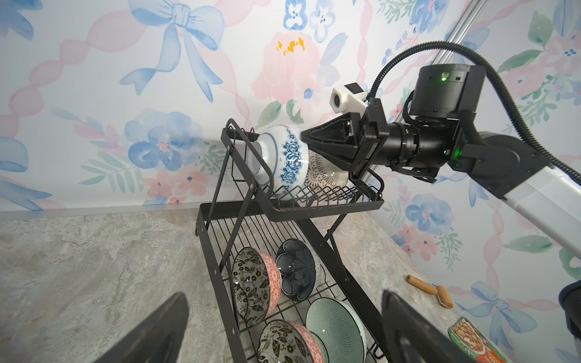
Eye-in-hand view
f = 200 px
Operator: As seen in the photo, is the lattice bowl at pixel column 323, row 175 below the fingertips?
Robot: no
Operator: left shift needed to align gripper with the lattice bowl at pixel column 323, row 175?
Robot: no
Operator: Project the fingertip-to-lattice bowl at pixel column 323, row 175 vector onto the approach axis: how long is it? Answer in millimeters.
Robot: 286 mm
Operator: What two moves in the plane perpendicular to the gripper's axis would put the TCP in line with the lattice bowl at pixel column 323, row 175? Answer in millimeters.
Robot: right 70 mm, then down 71 mm
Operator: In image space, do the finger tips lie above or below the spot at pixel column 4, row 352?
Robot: above
